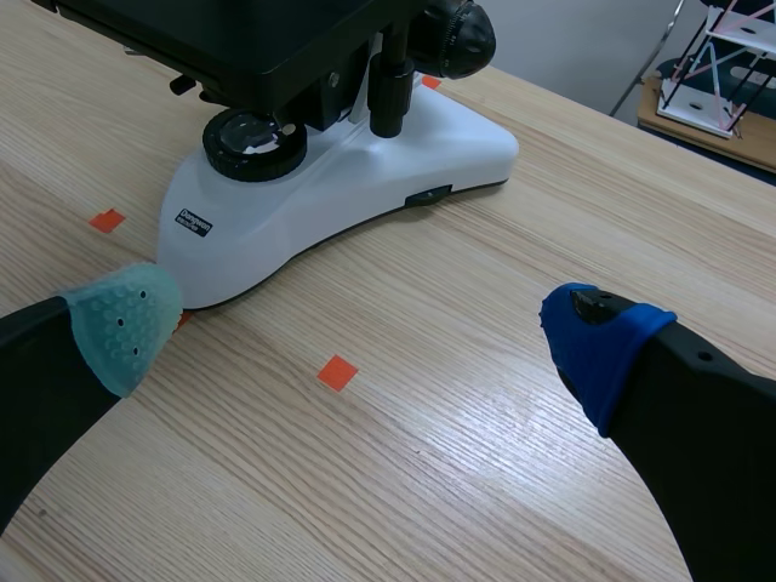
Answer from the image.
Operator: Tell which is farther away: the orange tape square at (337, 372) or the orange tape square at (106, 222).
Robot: the orange tape square at (106, 222)
